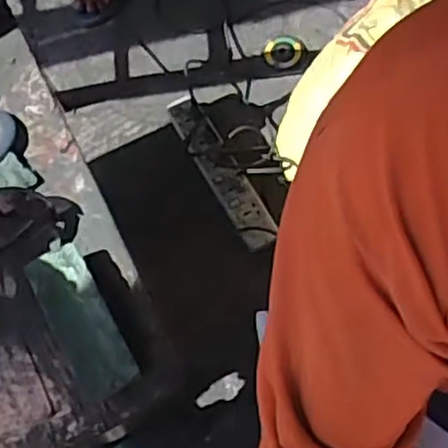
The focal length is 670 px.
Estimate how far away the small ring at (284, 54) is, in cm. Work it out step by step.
Edge pixels: (262, 50), (305, 50)
True size: about 8.7 cm
Apparent size = 305 - 262 = 43 px
Distance from the camera = focal length * true size / apparent size = 670 * 8.7 / 43 = 135.6 cm
